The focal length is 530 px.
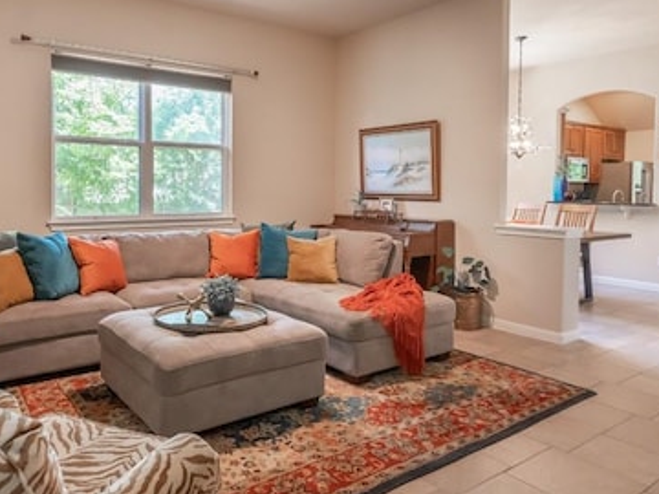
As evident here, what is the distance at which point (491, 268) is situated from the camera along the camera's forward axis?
15.3 ft

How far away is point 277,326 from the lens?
2797 millimetres

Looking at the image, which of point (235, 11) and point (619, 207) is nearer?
point (235, 11)

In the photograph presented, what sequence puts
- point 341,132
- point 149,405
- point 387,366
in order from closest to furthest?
point 149,405
point 387,366
point 341,132

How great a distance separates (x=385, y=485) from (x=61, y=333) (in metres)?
2.10

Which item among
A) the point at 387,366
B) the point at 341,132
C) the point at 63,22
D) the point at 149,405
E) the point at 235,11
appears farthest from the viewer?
the point at 341,132

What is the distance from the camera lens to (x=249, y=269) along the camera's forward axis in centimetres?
430

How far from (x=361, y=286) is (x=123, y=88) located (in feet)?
8.90

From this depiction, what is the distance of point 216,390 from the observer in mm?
2437

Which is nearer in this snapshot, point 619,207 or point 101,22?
point 101,22

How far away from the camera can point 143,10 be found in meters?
4.48

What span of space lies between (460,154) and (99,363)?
134 inches

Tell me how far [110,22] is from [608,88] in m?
5.86

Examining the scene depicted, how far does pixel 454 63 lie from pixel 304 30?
173cm

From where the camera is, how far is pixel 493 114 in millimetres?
4525

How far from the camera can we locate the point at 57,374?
125 inches

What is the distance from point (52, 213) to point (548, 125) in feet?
20.7

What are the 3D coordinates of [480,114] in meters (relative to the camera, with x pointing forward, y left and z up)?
(4.61, -1.26, 1.13)

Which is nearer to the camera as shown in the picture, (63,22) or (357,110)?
(63,22)

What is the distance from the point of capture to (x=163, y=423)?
7.60 ft

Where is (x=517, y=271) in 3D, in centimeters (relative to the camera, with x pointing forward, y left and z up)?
(451, -150, -19)

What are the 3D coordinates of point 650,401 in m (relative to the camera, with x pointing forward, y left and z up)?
(3.15, -1.74, -0.84)

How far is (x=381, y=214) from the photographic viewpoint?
17.7ft
